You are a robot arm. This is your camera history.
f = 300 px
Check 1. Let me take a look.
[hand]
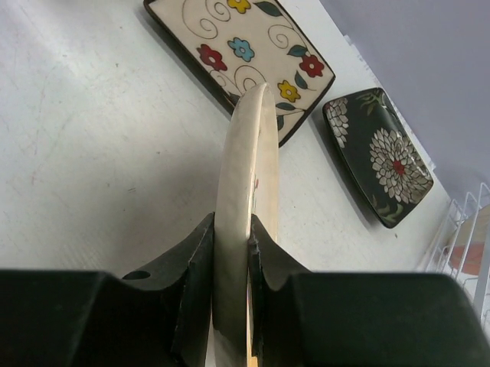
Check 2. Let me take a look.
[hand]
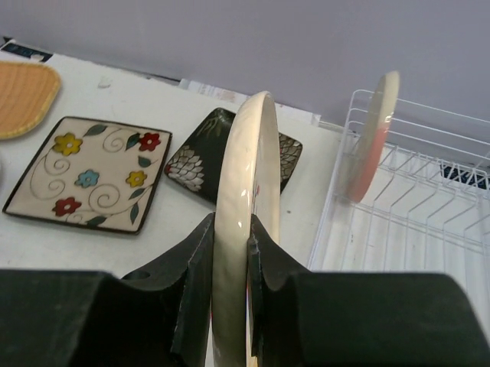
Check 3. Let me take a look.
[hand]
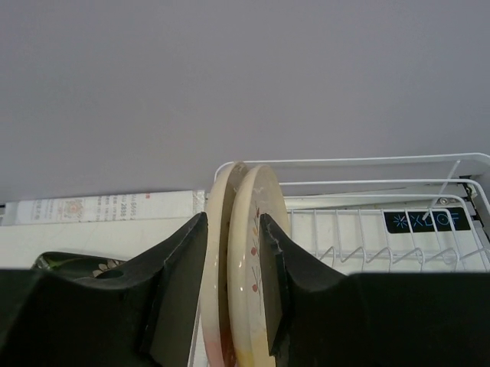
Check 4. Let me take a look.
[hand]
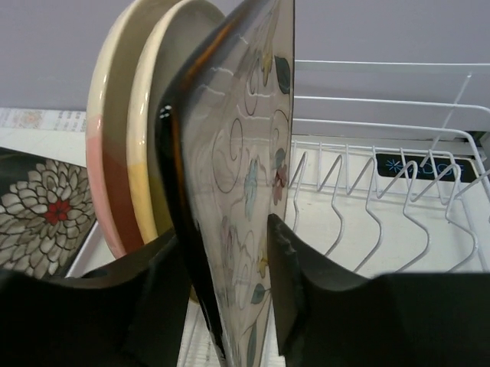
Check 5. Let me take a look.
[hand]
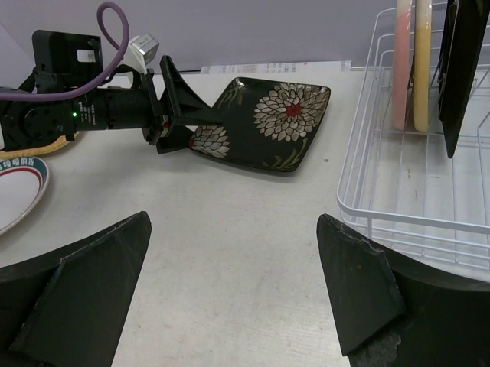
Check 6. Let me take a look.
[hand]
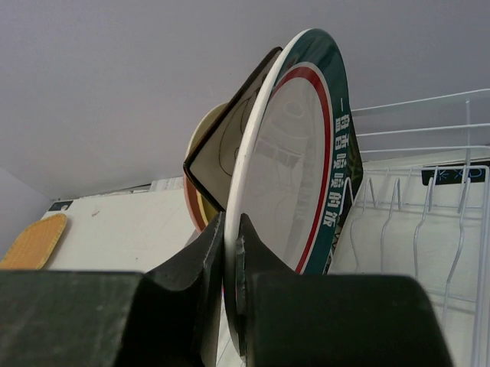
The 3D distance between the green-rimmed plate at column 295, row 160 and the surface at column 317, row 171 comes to four centimetres.
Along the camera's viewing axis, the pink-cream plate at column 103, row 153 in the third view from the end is thirteen centimetres out.
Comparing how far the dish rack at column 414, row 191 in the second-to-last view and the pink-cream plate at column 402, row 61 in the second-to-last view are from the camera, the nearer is the pink-cream plate.
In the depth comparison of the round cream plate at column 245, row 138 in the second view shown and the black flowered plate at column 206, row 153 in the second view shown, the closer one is the round cream plate.
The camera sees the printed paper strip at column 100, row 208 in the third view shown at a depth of forty-seven centimetres.
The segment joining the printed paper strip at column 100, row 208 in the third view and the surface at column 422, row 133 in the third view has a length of forty-six centimetres.
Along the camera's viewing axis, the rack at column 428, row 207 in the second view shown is fifty-four centimetres out.
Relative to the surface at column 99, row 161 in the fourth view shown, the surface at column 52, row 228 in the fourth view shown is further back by seventeen centimetres.
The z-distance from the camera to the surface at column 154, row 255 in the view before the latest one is forty-two centimetres.
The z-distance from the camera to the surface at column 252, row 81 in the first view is thirty-seven centimetres.
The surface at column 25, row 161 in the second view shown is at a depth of fifty-one centimetres.
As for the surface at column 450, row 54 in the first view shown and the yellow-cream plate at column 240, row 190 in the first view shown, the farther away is the surface at column 450, row 54 in the first view shown.
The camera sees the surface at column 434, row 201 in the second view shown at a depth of fifty-five centimetres.
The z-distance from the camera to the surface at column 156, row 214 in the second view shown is forty-nine centimetres.
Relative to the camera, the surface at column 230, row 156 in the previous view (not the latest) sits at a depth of forty-seven centimetres.
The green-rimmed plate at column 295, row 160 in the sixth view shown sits twenty-two centimetres from the camera.
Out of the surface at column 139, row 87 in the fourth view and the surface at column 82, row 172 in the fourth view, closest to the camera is the surface at column 139, row 87 in the fourth view.
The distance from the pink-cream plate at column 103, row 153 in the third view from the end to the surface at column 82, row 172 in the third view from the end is twenty-two centimetres.
